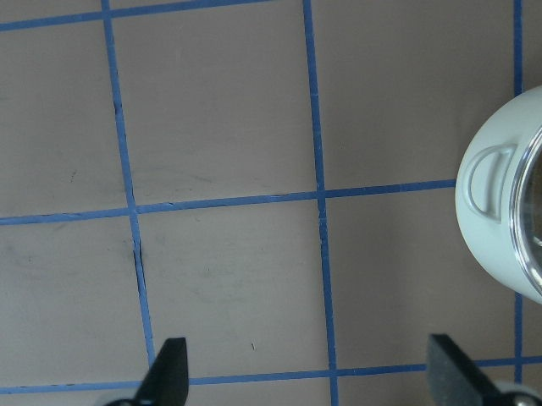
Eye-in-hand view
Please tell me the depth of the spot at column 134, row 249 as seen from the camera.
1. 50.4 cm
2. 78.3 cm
1
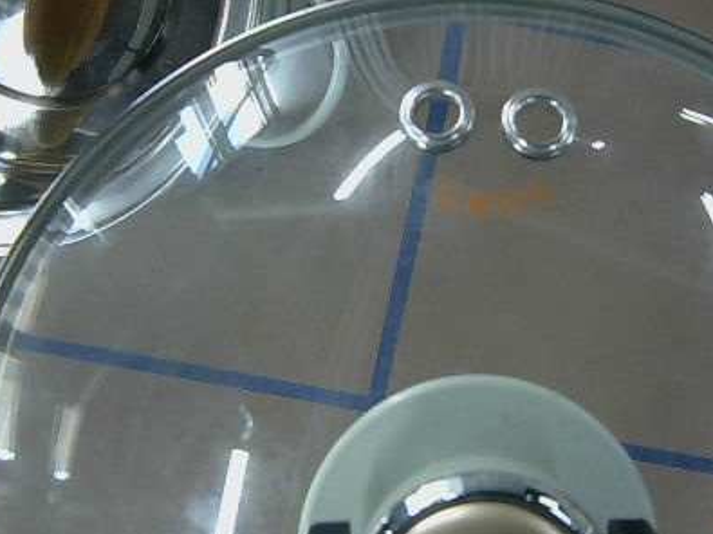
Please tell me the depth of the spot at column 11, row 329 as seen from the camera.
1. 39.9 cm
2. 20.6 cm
2
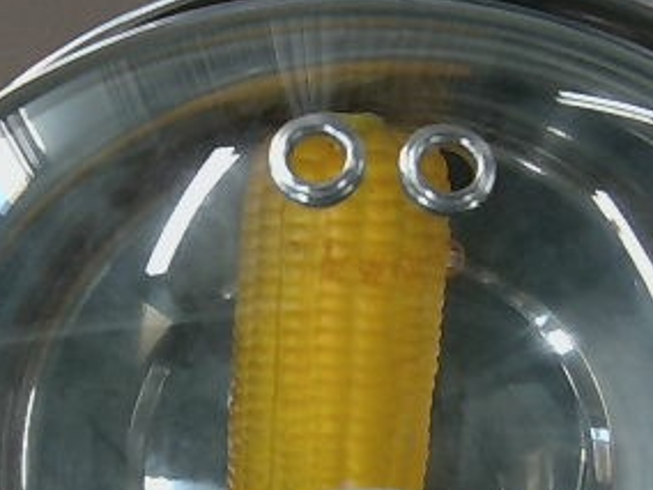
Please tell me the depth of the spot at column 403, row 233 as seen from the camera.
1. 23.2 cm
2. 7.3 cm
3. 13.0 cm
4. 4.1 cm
1
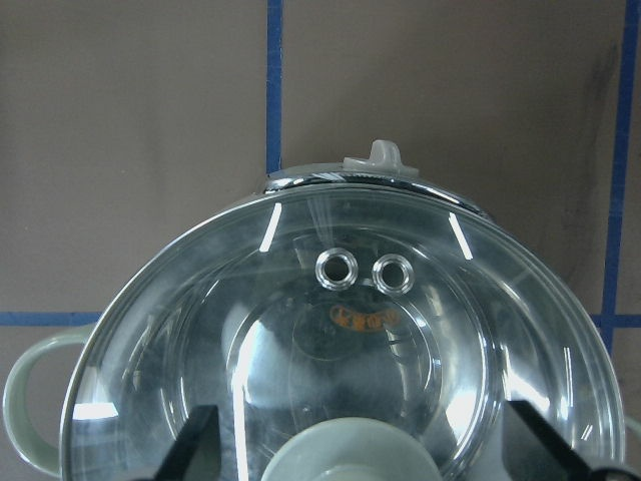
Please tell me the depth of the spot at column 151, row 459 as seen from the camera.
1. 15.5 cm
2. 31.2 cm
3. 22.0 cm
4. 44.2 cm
3
